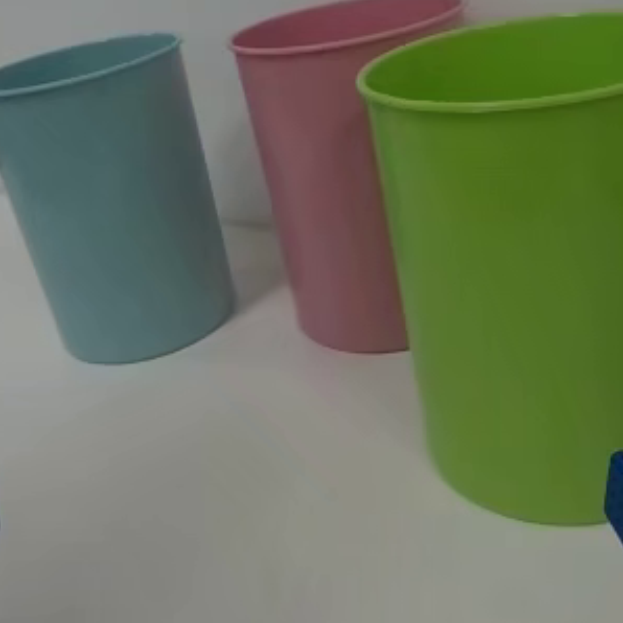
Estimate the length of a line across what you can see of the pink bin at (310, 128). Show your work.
Physical size ≈ 24.1 cm
Edges: (298, 317), (351, 1)
Apparent size = √((351 − 298)² + (317 − 1)²) = 320 px
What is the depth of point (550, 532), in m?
0.404
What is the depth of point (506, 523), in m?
0.413
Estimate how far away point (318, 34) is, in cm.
62.5
